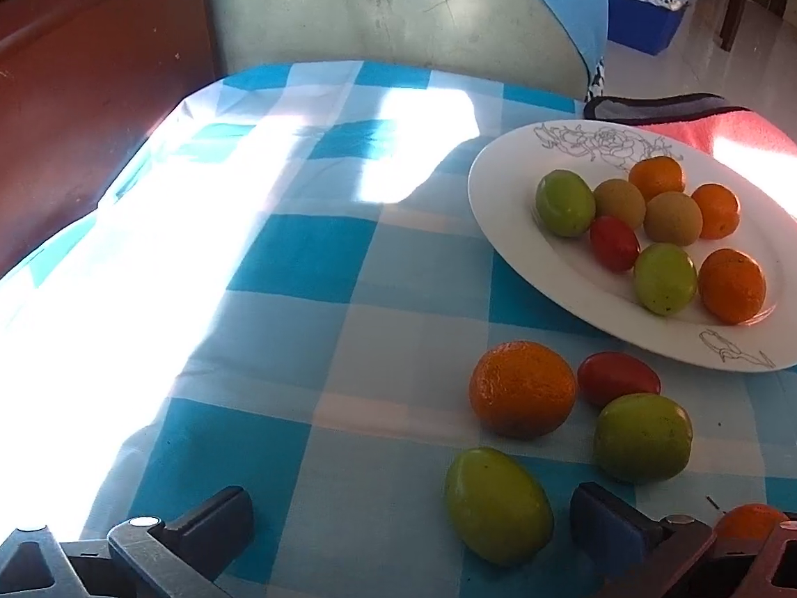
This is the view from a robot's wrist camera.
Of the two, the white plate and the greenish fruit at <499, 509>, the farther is the white plate.
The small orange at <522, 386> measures 34 millimeters across.
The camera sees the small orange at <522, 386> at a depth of 156 millimeters.
